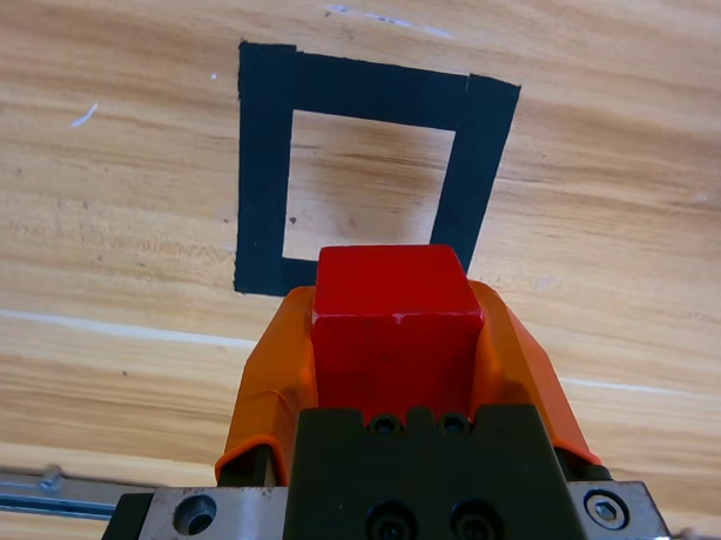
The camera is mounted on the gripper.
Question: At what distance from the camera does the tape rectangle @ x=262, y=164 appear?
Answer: roughly 18.3cm

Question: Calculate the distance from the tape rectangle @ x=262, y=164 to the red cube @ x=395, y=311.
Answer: roughly 10.3cm

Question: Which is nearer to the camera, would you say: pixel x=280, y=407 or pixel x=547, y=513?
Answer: pixel x=547, y=513

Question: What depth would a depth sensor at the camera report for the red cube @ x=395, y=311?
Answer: roughly 10.8cm

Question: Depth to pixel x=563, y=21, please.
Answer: roughly 15.9cm

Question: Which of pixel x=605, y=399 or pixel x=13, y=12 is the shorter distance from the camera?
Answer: pixel x=13, y=12

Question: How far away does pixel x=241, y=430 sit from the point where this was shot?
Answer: roughly 8.8cm

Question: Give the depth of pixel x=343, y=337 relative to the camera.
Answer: roughly 11.0cm

